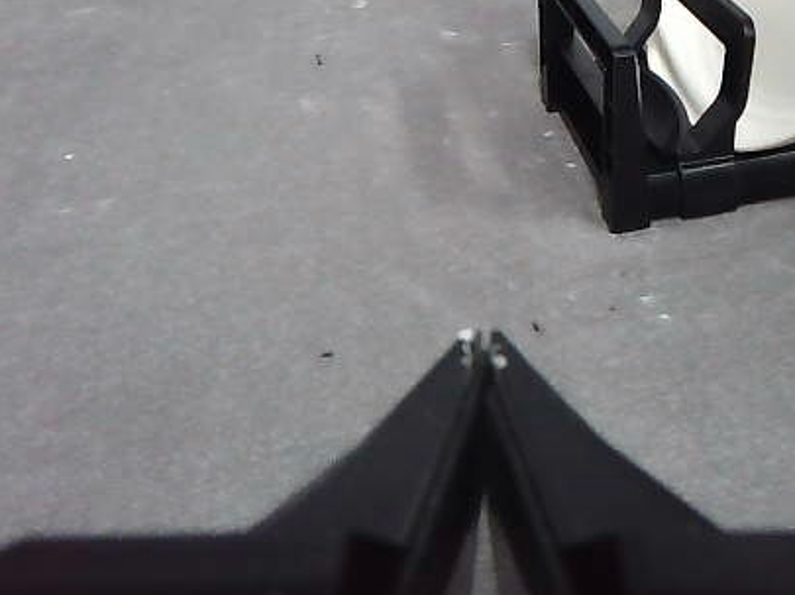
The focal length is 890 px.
With the gripper as reference, the rack at pixel (656, 162) sits to the right.
Looking through the camera, the rack at pixel (656, 162) is about 35.9cm away.
